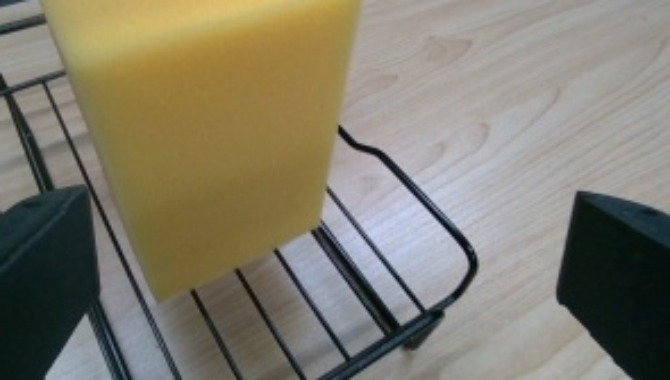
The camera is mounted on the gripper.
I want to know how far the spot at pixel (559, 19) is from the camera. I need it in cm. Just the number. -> 37.2
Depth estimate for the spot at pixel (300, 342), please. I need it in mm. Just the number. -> 208
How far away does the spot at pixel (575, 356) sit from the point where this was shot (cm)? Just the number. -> 22.4
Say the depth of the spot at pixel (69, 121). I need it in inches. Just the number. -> 10.1
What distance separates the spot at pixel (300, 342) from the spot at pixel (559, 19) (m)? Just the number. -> 0.304
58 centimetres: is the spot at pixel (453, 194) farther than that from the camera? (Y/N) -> N
